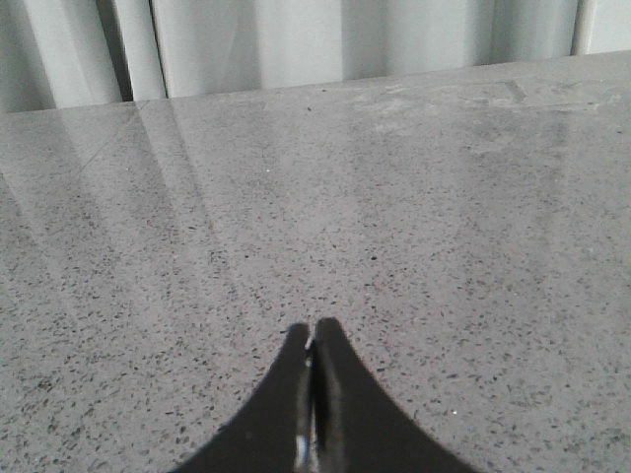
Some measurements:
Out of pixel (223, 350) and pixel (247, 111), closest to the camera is pixel (223, 350).
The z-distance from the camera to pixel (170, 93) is 633 mm.
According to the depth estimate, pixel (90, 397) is 202 mm from the camera.
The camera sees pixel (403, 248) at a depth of 275 mm.
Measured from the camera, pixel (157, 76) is 624 mm away.
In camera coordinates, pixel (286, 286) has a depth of 255 mm.
